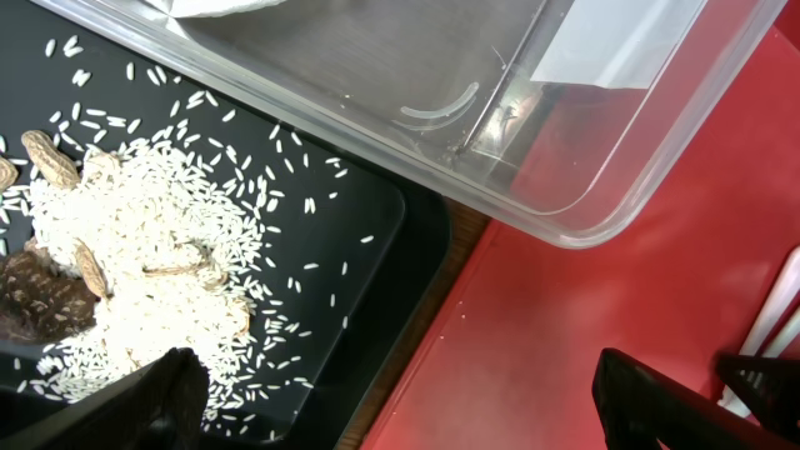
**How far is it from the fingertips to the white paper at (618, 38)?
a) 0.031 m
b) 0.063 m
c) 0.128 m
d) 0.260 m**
c

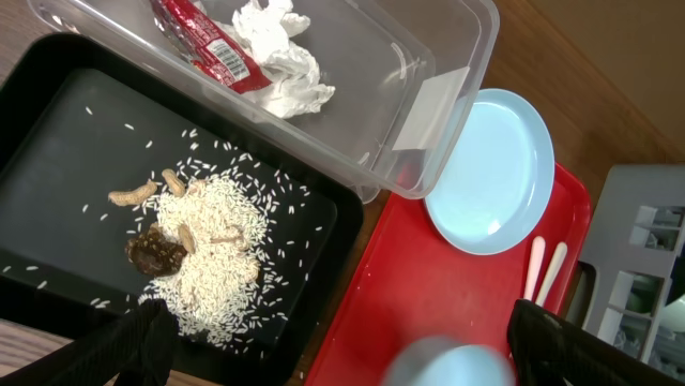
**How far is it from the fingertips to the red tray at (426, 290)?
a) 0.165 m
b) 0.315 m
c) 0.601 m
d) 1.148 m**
b

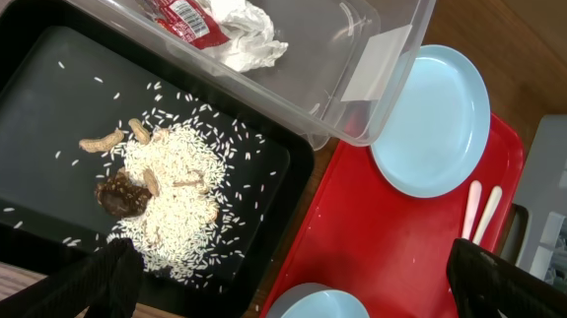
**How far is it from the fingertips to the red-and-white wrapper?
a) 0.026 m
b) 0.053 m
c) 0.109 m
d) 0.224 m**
d

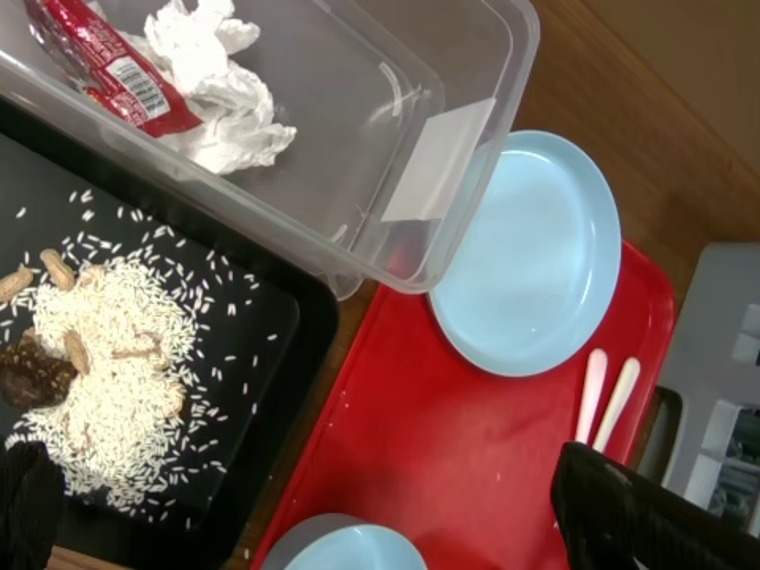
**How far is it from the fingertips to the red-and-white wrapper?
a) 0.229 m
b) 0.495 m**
a

